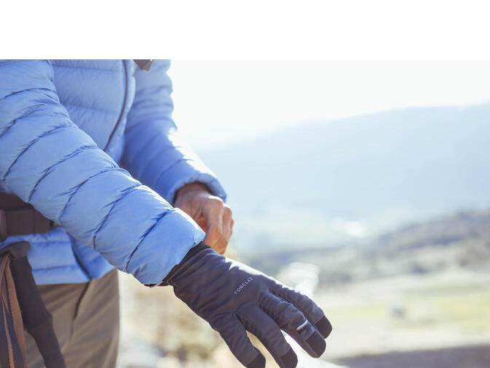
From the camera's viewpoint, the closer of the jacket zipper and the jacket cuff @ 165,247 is the jacket cuff.
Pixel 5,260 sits 114.7 cm from the camera.
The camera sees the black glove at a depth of 100.5 cm.
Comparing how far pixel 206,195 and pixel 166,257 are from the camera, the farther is pixel 206,195.
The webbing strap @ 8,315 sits 114.5 cm from the camera.
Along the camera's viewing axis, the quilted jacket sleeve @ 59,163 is 103.7 cm out.
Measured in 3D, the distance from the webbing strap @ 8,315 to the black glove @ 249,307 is 37.2 cm.
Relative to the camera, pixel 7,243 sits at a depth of 118.3 cm.
